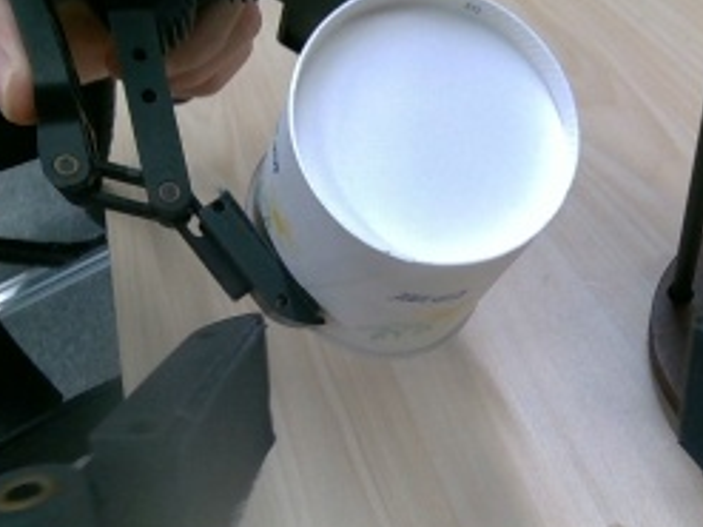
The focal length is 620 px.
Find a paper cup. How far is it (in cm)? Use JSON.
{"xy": [416, 166], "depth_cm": 10.9}
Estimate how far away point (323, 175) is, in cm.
10.5
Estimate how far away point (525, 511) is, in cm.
19.9
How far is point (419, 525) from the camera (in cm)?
20.3
